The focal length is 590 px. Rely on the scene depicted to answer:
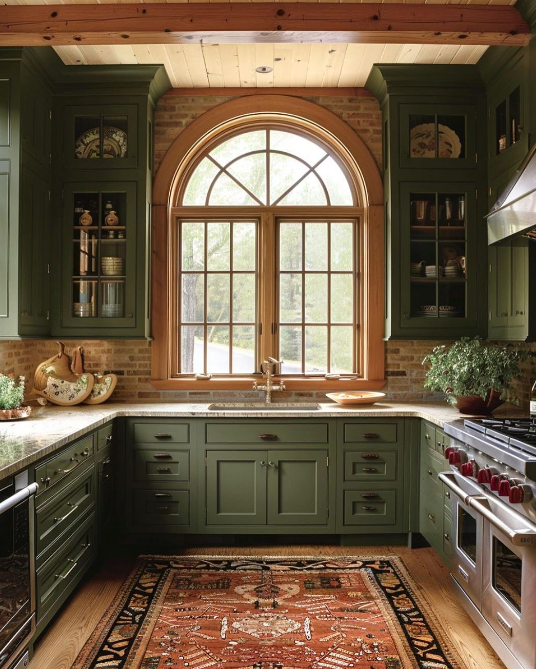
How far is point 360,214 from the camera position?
4387mm

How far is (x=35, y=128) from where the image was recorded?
370 centimetres

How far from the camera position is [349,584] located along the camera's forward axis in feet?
10.5

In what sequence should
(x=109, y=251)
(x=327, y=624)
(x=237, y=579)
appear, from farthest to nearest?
(x=109, y=251), (x=237, y=579), (x=327, y=624)

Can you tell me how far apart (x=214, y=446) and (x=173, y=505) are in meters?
0.46

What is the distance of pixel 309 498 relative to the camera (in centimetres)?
376

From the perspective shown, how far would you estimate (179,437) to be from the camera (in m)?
3.74

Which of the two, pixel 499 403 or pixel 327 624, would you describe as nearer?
pixel 327 624

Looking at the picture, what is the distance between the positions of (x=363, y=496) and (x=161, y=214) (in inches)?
95.3

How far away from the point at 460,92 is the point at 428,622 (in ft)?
10.9

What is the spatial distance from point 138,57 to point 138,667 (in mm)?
3483

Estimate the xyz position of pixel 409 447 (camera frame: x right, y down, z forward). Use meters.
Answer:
(0.91, 0.73, 3.77)

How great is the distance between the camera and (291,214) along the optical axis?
4370 millimetres

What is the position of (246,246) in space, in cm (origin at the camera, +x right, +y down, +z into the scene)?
(-16, -66, 442)

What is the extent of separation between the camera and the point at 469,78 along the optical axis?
3996 mm

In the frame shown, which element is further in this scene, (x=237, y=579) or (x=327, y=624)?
(x=237, y=579)

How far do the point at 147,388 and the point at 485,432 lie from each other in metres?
2.47

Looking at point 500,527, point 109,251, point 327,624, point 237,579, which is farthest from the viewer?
point 109,251

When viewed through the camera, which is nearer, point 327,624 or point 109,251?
point 327,624

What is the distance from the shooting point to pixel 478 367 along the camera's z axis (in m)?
3.48

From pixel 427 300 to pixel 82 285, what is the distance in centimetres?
238

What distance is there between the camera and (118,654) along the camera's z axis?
8.23ft

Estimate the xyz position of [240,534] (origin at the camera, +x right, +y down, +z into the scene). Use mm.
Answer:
(-174, 1280, 3775)
